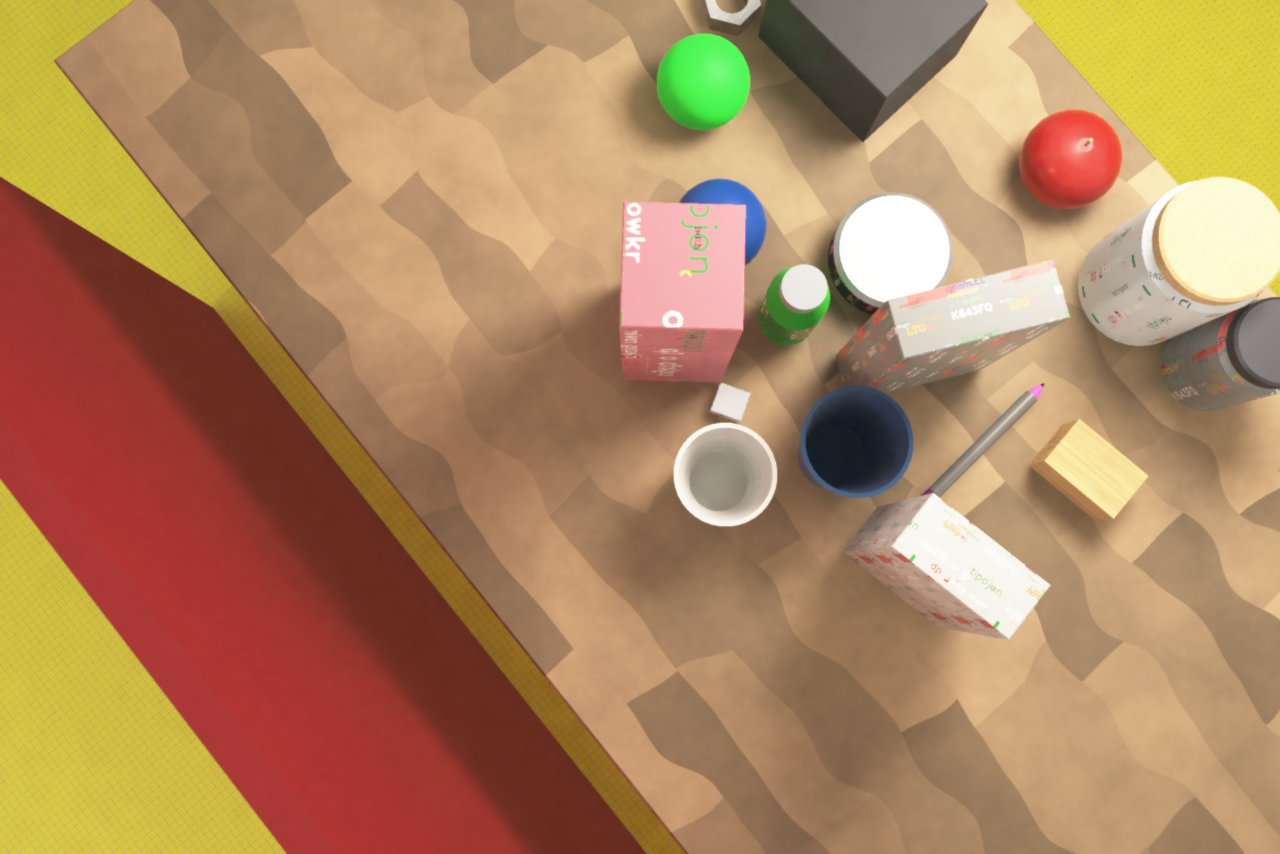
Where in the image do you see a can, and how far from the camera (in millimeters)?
[889,250], 902 millimeters

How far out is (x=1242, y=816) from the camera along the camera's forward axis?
2.933 ft

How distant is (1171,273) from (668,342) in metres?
0.315

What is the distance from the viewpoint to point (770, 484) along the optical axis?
0.843 m

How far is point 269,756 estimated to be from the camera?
641 mm

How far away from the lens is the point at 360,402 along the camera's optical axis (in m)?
0.925

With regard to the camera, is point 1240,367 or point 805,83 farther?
point 805,83

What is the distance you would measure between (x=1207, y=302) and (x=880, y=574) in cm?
27.2

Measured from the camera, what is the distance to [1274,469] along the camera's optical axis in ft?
3.021

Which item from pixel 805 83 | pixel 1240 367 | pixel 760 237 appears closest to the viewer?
pixel 1240 367

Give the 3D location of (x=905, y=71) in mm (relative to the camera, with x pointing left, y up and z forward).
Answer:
(-178, 239, 859)

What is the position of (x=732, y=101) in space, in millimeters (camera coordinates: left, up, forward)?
(-65, 228, 897)

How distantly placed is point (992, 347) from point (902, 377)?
0.223 feet

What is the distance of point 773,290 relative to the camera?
85.7cm

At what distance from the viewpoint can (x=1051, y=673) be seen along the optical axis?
0.904 meters

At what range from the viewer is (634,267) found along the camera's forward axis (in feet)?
2.385

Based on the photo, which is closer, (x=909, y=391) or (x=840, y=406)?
(x=840, y=406)

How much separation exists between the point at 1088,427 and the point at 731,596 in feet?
0.901

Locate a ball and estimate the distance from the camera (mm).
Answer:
(703,82), 885 mm
